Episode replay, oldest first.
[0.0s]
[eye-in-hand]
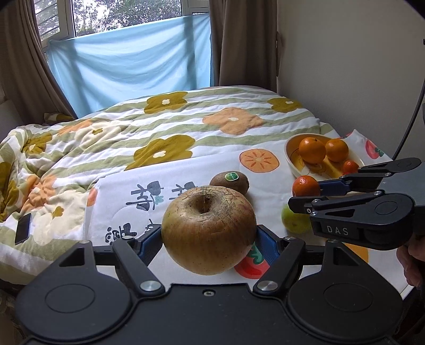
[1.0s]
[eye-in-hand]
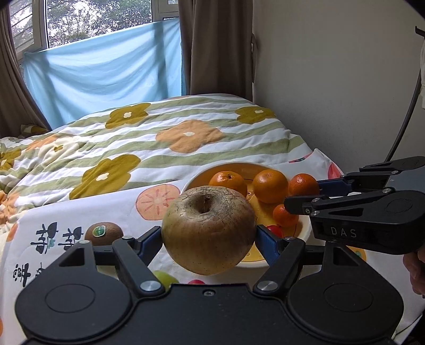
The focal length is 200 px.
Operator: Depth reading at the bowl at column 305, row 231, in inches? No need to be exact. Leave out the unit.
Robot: 10
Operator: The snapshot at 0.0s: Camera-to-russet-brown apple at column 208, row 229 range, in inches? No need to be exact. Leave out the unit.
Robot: 5
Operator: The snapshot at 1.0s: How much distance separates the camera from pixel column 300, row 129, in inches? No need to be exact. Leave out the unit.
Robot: 40
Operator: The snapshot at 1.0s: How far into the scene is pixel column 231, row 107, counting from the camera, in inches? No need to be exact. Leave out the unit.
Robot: 42
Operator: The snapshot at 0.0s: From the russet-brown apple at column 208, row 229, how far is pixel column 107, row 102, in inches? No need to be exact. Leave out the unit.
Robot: 65
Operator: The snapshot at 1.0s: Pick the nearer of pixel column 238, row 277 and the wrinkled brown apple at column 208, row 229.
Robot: wrinkled brown apple at column 208, row 229
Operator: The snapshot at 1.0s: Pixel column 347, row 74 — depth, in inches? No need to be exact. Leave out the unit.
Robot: 23
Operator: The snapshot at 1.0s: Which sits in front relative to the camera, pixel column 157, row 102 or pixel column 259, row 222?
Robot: pixel column 259, row 222
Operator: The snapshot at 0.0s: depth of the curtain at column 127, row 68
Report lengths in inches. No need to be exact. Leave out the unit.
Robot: 49
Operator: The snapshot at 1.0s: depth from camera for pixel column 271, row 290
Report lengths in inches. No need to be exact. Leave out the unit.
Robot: 2
